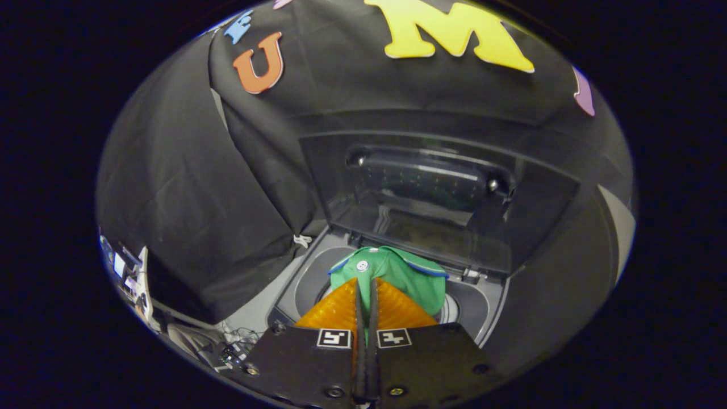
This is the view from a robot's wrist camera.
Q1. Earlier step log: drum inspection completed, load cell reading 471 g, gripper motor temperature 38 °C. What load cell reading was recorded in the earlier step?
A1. 471 g

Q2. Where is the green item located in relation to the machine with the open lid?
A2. The green item is at the opening of the machine, beneath the raised lid.

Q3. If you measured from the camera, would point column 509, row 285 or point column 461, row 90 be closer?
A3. Should be point column 509, row 285.

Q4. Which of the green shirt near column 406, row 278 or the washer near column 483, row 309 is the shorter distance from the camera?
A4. That would be the green shirt.

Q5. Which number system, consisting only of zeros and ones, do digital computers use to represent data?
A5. The binary system

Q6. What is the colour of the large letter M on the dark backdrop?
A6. Bright yellow

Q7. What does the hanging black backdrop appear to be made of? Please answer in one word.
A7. Fabric

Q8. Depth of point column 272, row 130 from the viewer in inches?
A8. The camera is 23.7 in from point column 272, row 130.

